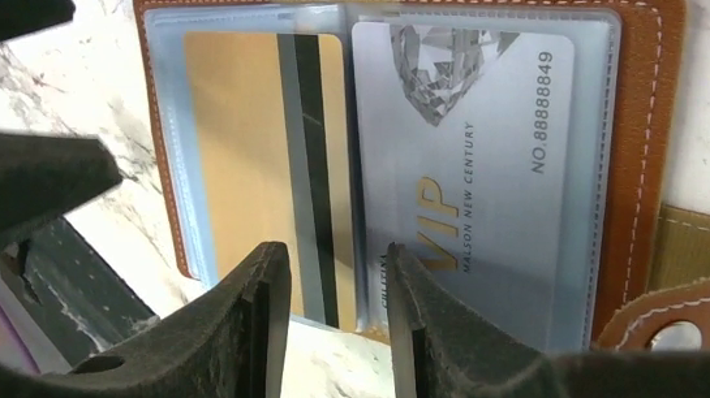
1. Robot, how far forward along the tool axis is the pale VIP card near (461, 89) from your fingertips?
0.4 inches
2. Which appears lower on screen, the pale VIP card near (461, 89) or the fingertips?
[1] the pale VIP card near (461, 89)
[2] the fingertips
[2]
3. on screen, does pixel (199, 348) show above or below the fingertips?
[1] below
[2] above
[1]
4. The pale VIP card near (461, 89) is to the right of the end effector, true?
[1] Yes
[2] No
[1]
